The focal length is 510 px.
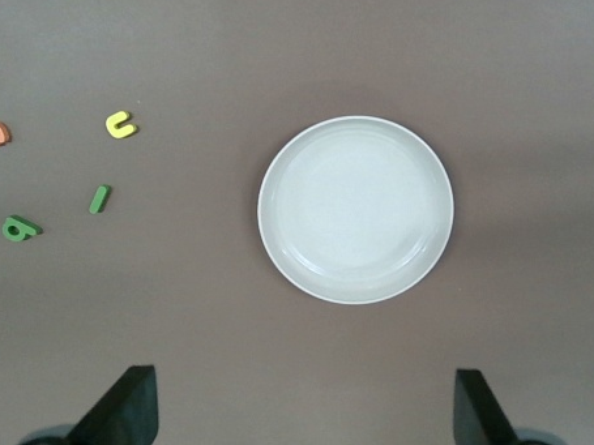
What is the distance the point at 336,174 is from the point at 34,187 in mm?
313

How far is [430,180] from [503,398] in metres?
0.286

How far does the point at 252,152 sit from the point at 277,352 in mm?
232

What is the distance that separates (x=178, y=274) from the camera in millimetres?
566

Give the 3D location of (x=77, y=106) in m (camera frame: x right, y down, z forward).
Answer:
(-0.217, -0.116, 0.518)

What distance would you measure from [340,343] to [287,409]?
10.5 cm

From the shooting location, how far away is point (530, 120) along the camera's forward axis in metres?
0.490

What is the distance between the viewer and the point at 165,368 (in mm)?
602

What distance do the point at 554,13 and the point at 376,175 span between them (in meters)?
0.235

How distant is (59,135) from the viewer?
1.732ft

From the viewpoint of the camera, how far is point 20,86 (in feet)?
1.691

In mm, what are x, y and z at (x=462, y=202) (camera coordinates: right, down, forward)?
(176, -21, 521)

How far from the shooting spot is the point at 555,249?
1.732ft

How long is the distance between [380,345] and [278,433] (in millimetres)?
168

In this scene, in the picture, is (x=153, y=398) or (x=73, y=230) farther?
(x=73, y=230)

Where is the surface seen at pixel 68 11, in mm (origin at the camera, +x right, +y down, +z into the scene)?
(-217, -202, 490)

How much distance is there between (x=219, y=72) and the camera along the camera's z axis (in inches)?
19.61

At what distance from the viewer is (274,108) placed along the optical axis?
506mm

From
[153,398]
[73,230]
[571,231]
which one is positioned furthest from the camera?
[73,230]

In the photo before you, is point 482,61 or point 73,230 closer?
point 482,61

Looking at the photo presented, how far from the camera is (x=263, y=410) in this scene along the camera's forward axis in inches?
24.05

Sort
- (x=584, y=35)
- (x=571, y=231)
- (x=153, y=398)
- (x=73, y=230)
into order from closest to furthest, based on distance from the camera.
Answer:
1. (x=153, y=398)
2. (x=584, y=35)
3. (x=571, y=231)
4. (x=73, y=230)
